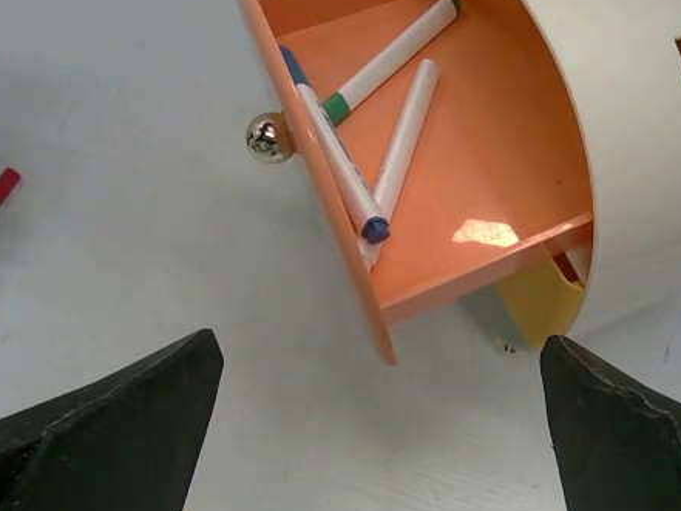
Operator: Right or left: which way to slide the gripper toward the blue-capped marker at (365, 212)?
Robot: It's left for the blue-capped marker at (365, 212).
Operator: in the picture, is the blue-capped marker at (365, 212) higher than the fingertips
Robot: Yes.
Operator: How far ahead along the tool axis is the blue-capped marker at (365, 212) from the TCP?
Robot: The blue-capped marker at (365, 212): 0.103 m.
